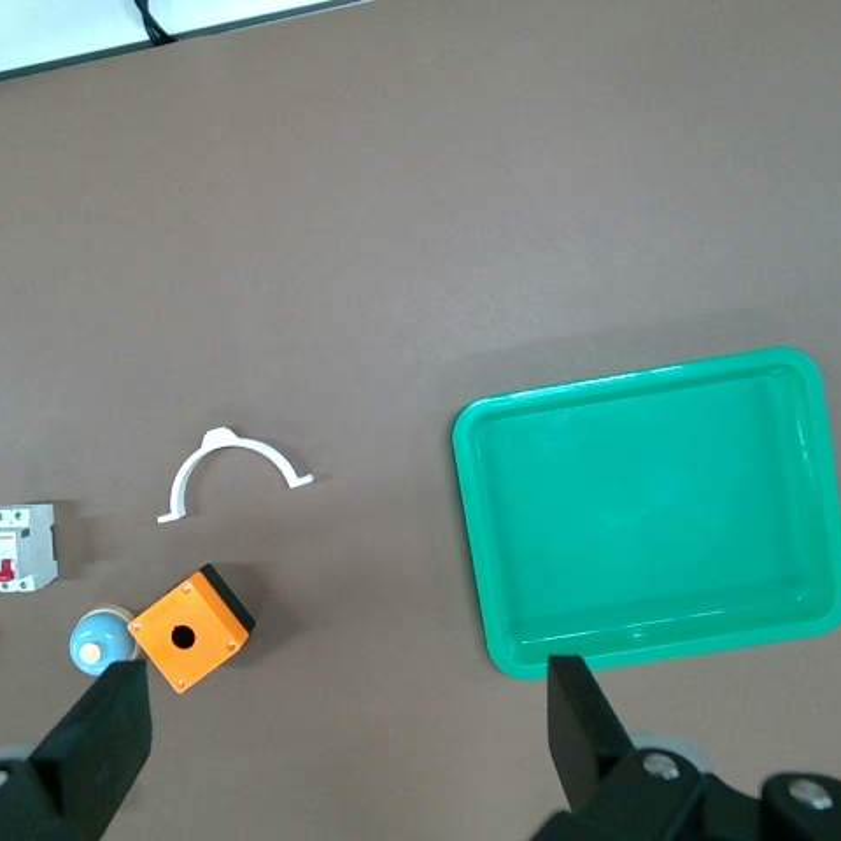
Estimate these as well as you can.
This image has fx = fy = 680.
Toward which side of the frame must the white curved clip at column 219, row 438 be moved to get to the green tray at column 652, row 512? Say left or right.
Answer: right
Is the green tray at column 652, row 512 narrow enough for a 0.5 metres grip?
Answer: Yes
